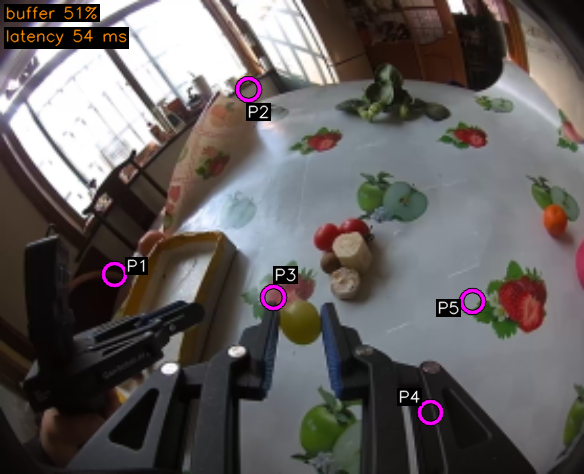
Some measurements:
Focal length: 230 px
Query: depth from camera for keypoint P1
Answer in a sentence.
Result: I'd say 1.01 m.
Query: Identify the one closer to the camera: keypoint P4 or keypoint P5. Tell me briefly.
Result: Closer: keypoint P4
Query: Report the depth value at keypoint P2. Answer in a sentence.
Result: I'd say 1.31 m.
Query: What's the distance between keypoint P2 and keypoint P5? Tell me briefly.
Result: Roughly 1.77 m.
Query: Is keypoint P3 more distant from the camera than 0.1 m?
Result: Yes.
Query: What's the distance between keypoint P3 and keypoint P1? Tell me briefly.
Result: Estimated: 1.32 m.
